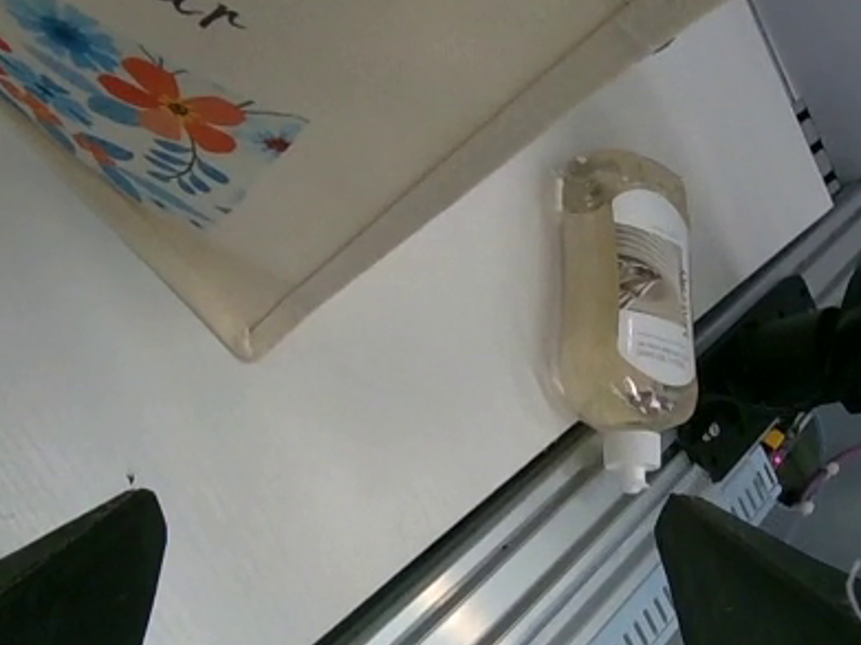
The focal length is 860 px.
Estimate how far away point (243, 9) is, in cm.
20.2
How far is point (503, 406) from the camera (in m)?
0.463
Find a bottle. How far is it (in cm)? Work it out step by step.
Pixel: (626, 335)
Edges: (615, 150), (633, 490)
Size in the image = √((633 − 615)² + (490 − 150)²) = 340 px
Real size ≈ 19.5 cm
Distance from the camera = focal length × real size ÷ size in the image = 860 × 19.5 ÷ 340 = 49.3 cm
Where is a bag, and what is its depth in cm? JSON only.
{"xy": [282, 53], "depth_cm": 21.3}
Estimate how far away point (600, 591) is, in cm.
48.3
